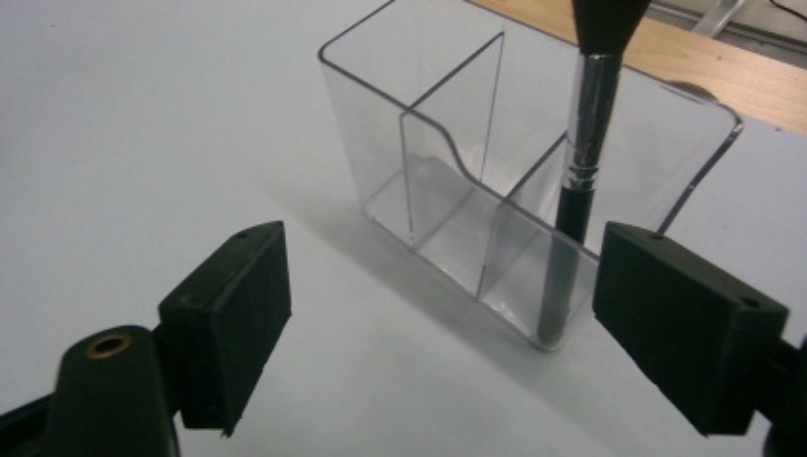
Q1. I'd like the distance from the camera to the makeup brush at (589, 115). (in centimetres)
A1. 13.5 cm

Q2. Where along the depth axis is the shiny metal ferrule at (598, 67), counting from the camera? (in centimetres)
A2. 12.8 cm

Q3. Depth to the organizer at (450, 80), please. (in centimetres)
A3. 14.7 cm

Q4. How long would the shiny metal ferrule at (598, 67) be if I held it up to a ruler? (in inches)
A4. 1.7 in

